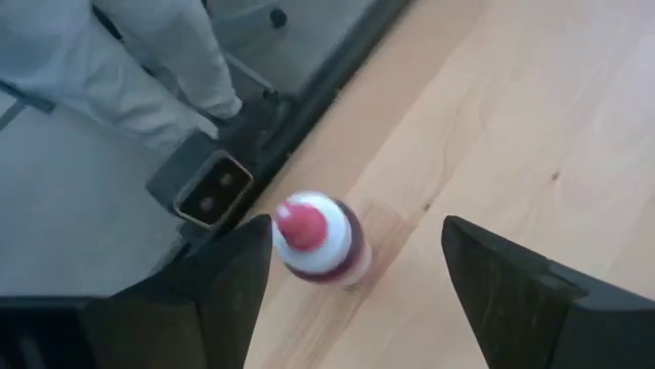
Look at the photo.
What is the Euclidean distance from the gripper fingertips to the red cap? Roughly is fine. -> Around 1 in
